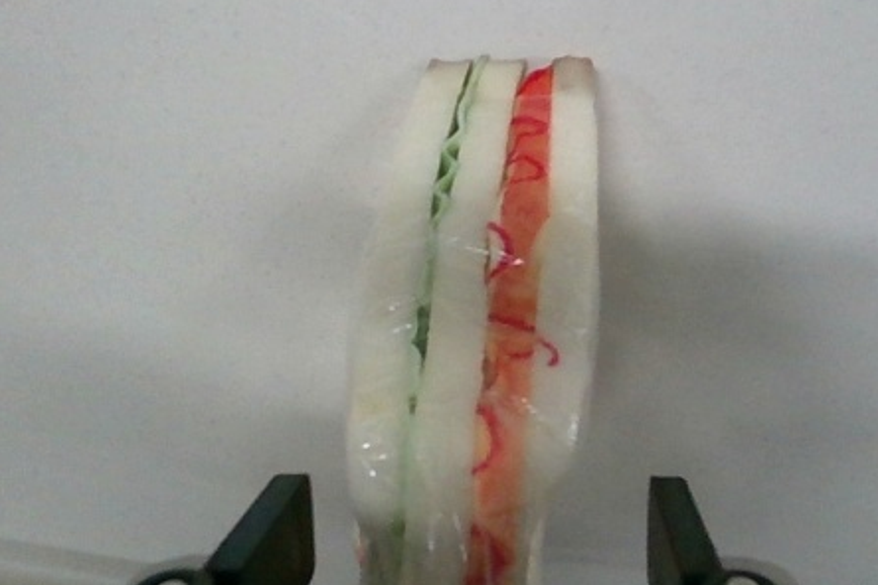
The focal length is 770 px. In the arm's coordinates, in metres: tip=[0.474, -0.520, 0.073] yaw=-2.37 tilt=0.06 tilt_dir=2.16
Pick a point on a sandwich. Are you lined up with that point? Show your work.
Sandwich: pixel (477, 427)
Going straight down, the gripper lands at: (484, 502)
Gap right in the image: about 0.001 m
Gap up in the image: about 0.027 m
Image right, in the arm's axes = (cos(yaw), sin(yaw)) = (cos(-2.37), sin(-2.37)) = (-0.717, -0.697)
Image up, in the arm's axes = (-sin(yaw), cos(yaw)) = (0.697, -0.717)
Move = gap right * image right + gap up * image up = 0.001 * (-0.717, -0.697) + 0.027 * (0.697, -0.717) = (0.018, -0.020) m
New position = tip + move = (0.474, -0.520) + (0.018, -0.020) = (0.492, -0.540) m
Length of the move = sqrt(0.018^2 + (-0.020)^2) = 0.027 m
Lined up (within 0.02 m)? 0.027 >= 0.02, so no
